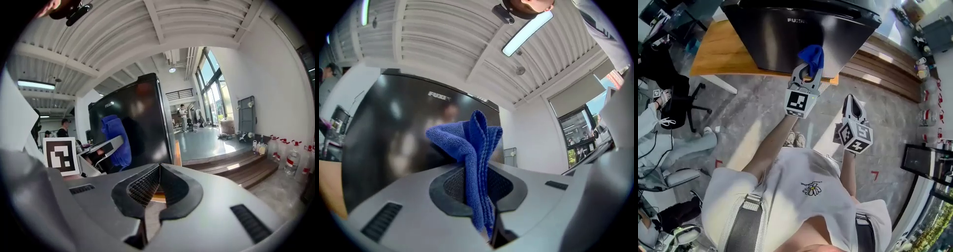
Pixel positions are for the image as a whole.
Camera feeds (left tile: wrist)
the cloth @ [121, 154] distance from the dark fridge @ [133, 128]: 0.1 m
shallower of the point at [217, 135] and the cloth @ [121, 154]: the cloth @ [121, 154]
closest to lens, the dark fridge @ [133, 128] or the point at [140, 72]: the dark fridge @ [133, 128]
the point at [220, 157] camera depth: 1.2 m
